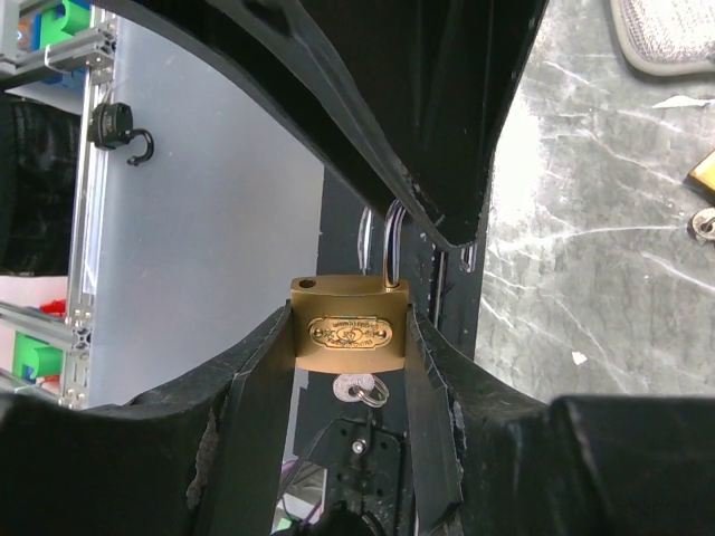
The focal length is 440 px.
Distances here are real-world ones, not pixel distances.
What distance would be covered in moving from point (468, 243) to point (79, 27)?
2.606 ft

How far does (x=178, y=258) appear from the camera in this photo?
0.52 meters

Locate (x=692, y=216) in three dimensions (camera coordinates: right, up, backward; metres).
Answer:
(0.204, 0.031, -0.271)

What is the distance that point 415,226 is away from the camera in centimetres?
36.6

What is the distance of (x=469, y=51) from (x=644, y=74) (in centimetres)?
25.8

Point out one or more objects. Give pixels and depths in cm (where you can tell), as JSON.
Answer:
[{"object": "brass padlock", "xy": [349, 329], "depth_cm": 13.6}, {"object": "key", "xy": [360, 389]}]

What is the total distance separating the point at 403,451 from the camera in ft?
1.17

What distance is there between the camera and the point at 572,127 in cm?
30.9

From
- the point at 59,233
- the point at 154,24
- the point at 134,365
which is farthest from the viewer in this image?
the point at 59,233

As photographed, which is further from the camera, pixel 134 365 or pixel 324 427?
pixel 134 365

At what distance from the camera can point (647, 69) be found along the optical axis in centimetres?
27.7

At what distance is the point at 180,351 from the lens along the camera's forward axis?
51.1 cm

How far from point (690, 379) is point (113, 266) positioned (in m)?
0.64

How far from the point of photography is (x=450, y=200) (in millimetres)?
112

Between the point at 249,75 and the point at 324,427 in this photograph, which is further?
the point at 324,427

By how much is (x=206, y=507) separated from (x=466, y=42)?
0.344 feet

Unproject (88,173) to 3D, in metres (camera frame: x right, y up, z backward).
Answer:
(-0.399, 0.133, -0.627)

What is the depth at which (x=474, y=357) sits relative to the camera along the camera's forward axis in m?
0.34
